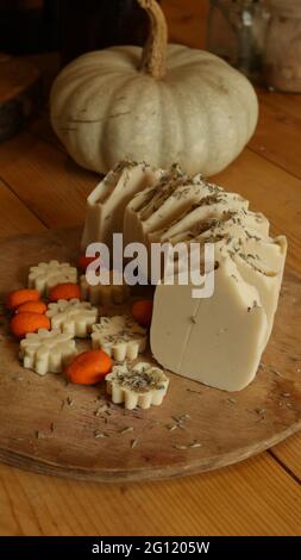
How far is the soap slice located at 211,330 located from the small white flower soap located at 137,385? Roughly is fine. approx. 56 millimeters
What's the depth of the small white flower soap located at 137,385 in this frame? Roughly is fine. approx. 818 millimeters
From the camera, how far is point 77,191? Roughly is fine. approx. 1151 millimeters
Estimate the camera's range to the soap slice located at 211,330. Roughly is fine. approx. 817 millimeters
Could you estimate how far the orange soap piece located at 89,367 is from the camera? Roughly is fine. approx. 826 millimeters
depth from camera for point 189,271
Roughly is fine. approx. 813 millimeters
